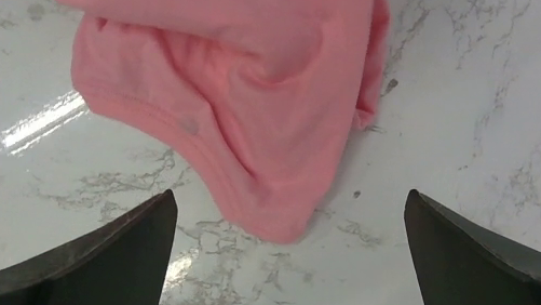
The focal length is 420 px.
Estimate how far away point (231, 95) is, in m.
0.317
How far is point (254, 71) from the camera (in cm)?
30.4
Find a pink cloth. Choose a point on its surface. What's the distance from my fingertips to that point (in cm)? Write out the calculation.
Where the fingertips would meet: pixel (288, 208), depth: about 14.9 cm
Pink cloth: pixel (232, 37), depth: about 27.9 cm
Forward = object depth - fingertip depth = 27.9 - 14.9 = 13.0 cm
Right of the fingertips: about -3.9 cm
Down from the fingertips: about -9.5 cm
Straight-line distance = sqrt(forward^2 + right^2 + down^2) = sqrt(13.0^2 + (-3.9)^2 + (-9.5)^2) = 16.6 cm
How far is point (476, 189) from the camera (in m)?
0.360
